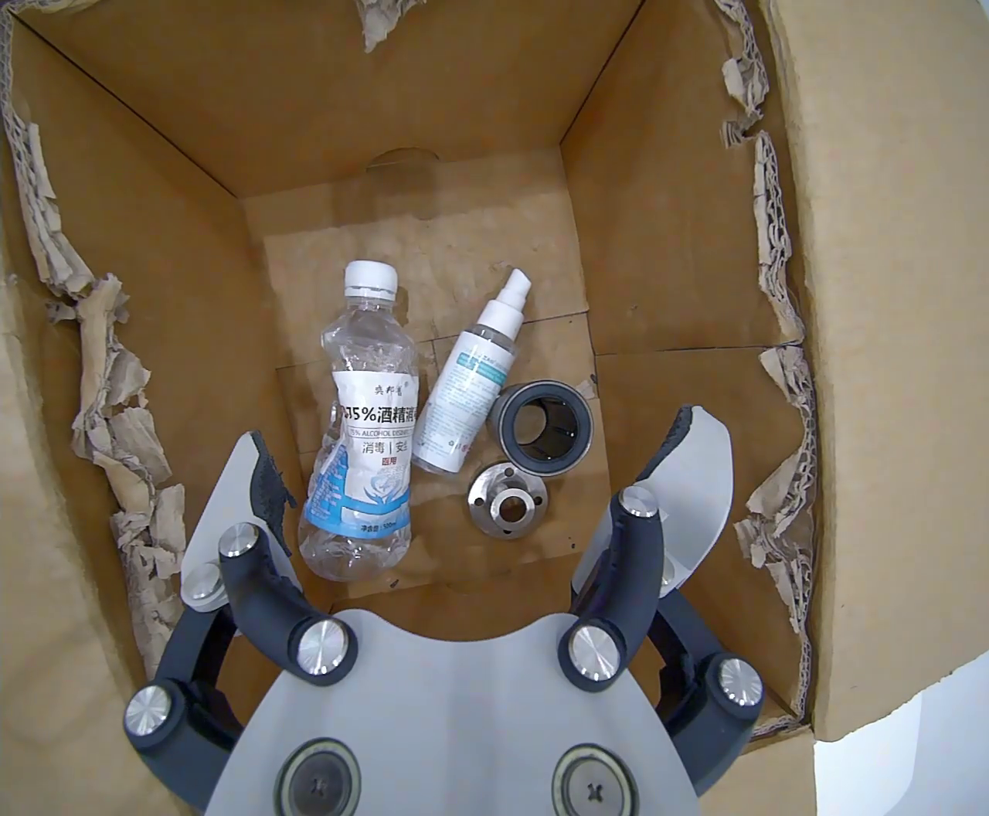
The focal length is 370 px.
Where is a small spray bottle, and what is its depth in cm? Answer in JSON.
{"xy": [467, 385], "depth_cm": 23.4}
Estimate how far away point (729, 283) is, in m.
0.140
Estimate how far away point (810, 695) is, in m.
0.130
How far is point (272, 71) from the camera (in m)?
0.152
